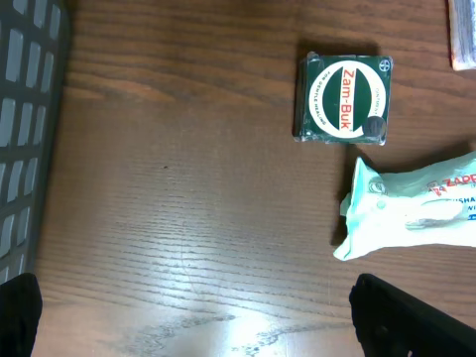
1. Left/right offset of the green Zam-Buk tin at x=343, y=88 with respect to the end effector (inches)?
right by 4.3 in
2. The packet at x=433, y=204 within 20 in of the fingers' ends? Return a boolean.
true
3. Give the along-axis distance from the fingertip plane to the green Zam-Buk tin. I need it in inches.
6.6 in
